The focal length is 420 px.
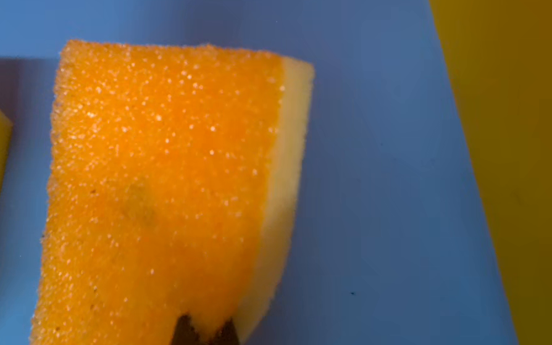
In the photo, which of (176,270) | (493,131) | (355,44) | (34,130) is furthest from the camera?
(355,44)

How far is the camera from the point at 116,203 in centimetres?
9.7

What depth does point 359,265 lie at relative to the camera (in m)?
0.170

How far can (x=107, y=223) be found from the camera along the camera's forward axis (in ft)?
0.319

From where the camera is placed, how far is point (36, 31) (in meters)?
0.174

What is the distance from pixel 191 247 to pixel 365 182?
0.346ft

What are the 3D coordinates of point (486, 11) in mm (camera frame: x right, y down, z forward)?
(82, -62, 179)

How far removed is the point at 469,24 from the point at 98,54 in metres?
0.158

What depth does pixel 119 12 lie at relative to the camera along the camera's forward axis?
185 mm

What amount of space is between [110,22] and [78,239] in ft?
0.398

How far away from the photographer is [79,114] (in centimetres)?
10.1

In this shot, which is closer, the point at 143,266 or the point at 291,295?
the point at 143,266

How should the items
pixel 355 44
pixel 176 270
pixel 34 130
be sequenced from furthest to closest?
pixel 355 44 → pixel 34 130 → pixel 176 270

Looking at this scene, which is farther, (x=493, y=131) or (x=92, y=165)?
(x=493, y=131)

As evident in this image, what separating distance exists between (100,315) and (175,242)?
2.6cm

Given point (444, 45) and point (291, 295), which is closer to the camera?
point (291, 295)

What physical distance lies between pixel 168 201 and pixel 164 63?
0.030 metres

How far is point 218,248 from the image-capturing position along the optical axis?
0.291 feet

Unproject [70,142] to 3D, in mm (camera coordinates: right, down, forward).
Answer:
(-54, -7, 102)

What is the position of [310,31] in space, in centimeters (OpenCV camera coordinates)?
(1.5, -6.5, 20.1)

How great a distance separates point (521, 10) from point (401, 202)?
7.8 centimetres

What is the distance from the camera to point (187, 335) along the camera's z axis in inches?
3.55

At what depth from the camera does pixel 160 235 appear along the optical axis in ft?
0.305
